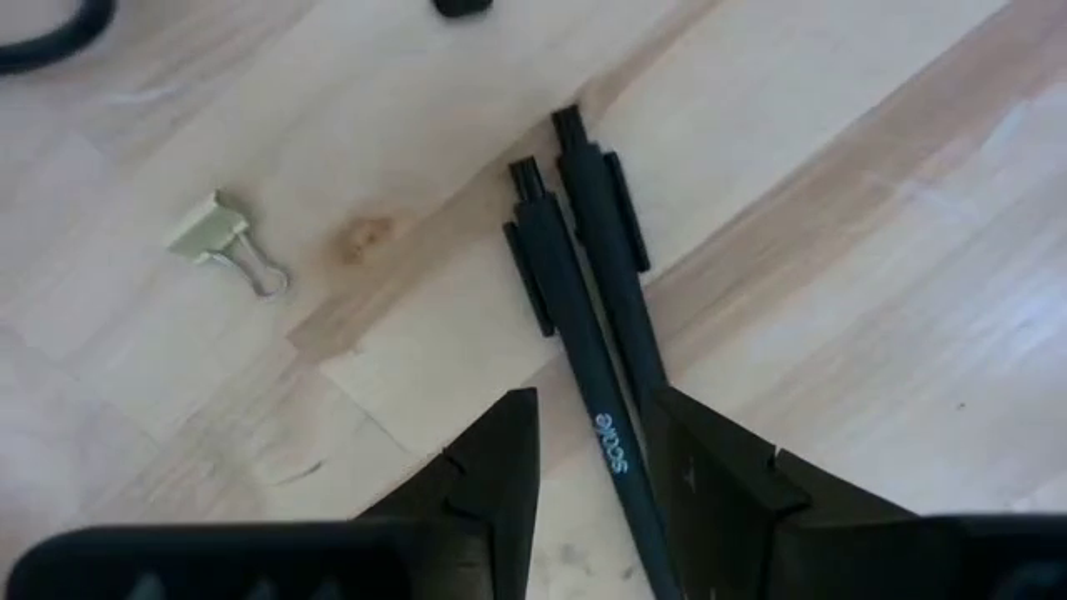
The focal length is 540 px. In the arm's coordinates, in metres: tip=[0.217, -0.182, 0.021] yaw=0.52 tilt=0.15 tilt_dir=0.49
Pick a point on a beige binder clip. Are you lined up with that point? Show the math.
Beige binder clip: at (225, 237)
Where the gripper would land: (561, 343)
Error right in the image ≈ -0.077 m
Error up in the image ≈ 0.028 m
Image right, in the arm's axes = (cos(yaw), sin(yaw)) = (cos(0.52), sin(0.52)) = (0.868, 0.497)
Image up, in the arm's axes = (-sin(yaw), cos(yaw)) = (-0.497, 0.868)
Move = error right × image right + error up × image up = -0.077 × (0.868, 0.497) + 0.028 × (-0.497, 0.868) = (-0.081, -0.014) m
New position = tip + move = (0.217, -0.182) + (-0.081, -0.014) = (0.136, -0.196) m
Distance to move = √((-0.081)² + (-0.014)²) = 0.082 m
Lined up (within 0.02 m)? 0.082 ≥ 0.02, so no
